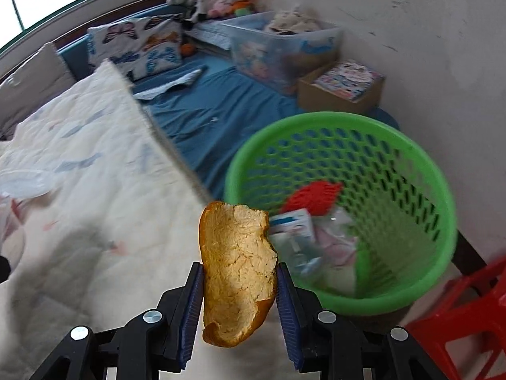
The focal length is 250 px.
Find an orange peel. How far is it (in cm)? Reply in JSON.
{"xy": [237, 273], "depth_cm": 10.8}
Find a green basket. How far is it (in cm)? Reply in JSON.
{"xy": [437, 205], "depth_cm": 22.5}
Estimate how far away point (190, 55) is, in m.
1.24
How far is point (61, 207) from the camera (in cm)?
22.6
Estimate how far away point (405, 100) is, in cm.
64.9
